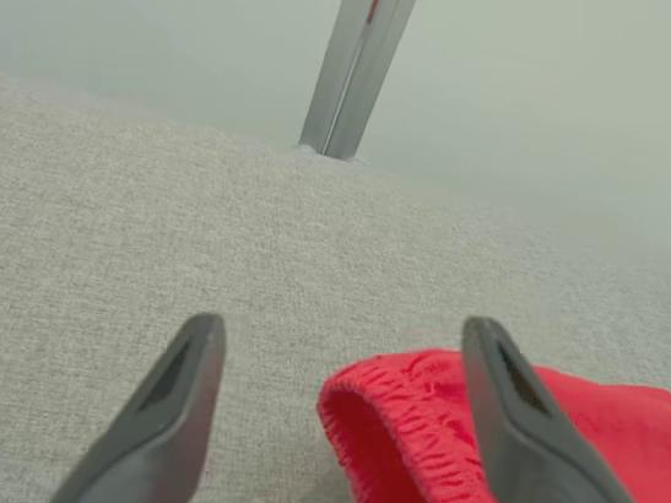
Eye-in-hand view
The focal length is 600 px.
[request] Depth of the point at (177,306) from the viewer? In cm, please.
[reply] 24.1 centimetres
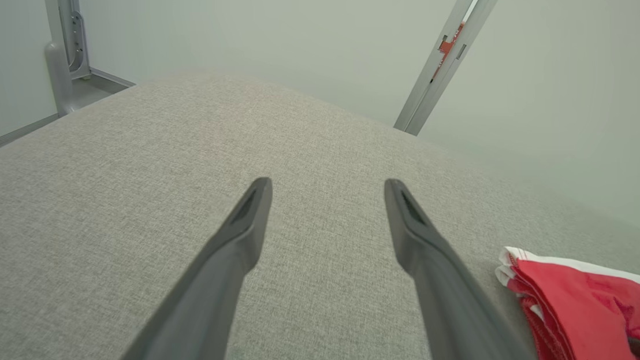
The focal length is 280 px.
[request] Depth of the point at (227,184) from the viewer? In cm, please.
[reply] 24.6 centimetres
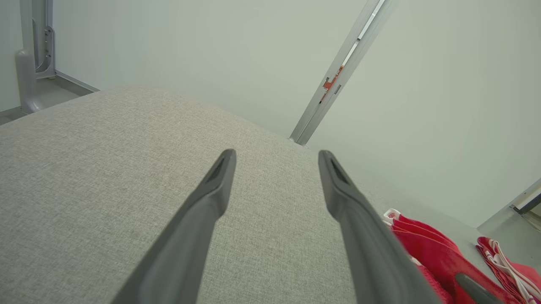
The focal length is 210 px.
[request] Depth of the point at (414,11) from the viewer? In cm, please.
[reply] 59.1 centimetres
